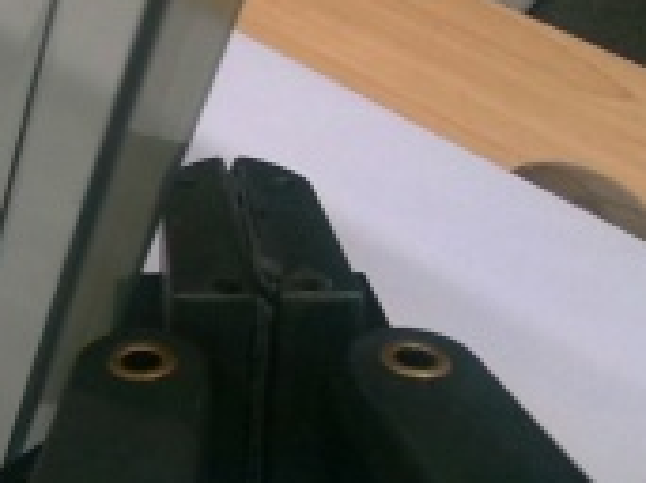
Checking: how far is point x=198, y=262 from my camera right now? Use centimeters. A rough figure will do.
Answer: Its depth is about 8 centimeters.
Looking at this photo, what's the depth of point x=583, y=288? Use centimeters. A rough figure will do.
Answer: Around 21 centimeters.
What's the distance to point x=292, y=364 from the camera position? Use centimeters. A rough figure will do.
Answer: Maybe 8 centimeters.
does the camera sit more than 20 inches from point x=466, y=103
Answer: no
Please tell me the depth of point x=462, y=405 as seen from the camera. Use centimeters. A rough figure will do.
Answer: Estimated at 7 centimeters.
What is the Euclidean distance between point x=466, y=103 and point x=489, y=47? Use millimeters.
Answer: About 31 millimeters apart.
